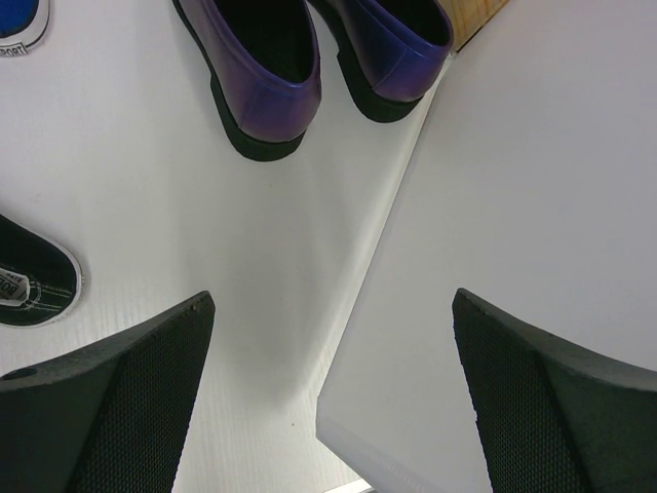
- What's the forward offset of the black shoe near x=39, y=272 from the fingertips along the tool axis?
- Around 0.076 m
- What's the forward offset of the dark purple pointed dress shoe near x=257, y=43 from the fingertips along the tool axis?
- Around 0.238 m
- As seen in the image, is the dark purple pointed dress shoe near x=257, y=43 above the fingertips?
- Yes
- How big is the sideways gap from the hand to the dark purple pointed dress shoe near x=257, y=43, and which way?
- Left: 0.057 m
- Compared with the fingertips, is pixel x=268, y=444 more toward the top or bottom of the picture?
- Bottom
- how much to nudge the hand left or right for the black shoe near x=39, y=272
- Left: 0.194 m
